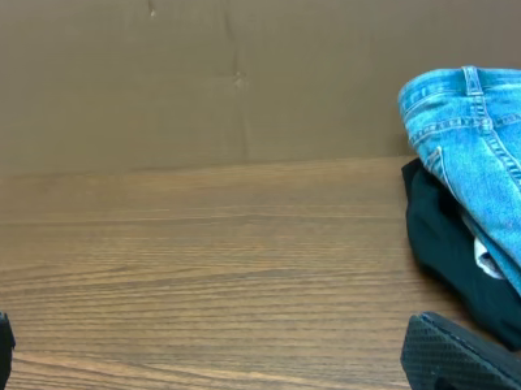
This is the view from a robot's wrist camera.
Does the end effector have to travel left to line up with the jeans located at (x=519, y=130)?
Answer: no
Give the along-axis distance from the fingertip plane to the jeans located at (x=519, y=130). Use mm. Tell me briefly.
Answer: Estimated 270 millimetres.
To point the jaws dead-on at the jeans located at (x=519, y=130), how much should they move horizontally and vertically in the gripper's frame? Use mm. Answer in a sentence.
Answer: Move 262 millimetres right and 39 millimetres down.
